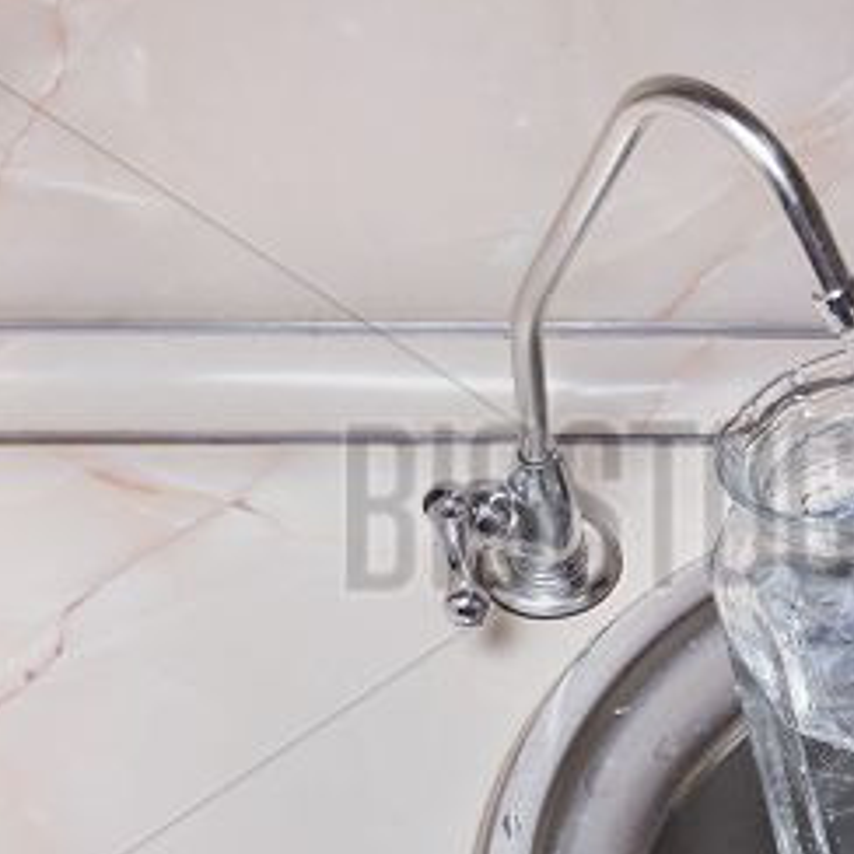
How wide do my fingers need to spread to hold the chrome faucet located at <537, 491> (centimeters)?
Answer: approx. 11.7 centimeters
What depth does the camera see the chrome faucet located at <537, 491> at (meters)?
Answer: approx. 1.140 meters
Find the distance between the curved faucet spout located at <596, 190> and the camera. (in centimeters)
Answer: approx. 102.1 centimeters
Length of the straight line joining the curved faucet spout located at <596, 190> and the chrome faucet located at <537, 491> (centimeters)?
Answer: approx. 15.3 centimeters
